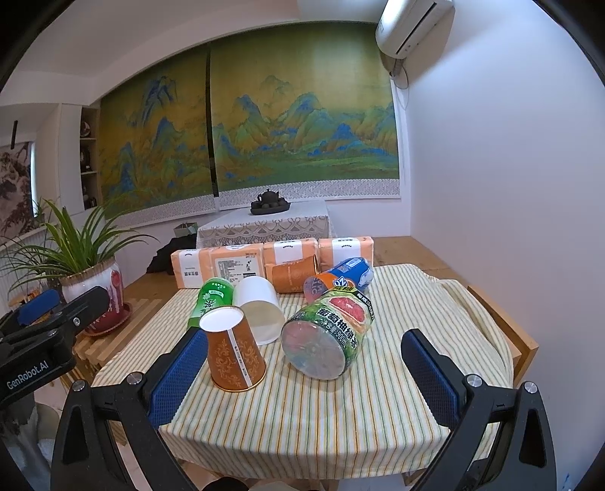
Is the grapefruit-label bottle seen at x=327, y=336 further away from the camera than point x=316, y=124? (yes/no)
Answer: no
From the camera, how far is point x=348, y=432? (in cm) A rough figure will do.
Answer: Point x=348, y=432 has a depth from the camera of 18 centimeters.
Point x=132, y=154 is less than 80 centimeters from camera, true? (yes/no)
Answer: no
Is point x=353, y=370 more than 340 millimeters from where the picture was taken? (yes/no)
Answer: no
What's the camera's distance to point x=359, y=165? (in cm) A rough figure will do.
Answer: Point x=359, y=165 has a depth from the camera of 165 centimeters.
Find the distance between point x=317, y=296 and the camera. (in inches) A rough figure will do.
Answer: In this image, the depth of point x=317, y=296 is roughly 14 inches.
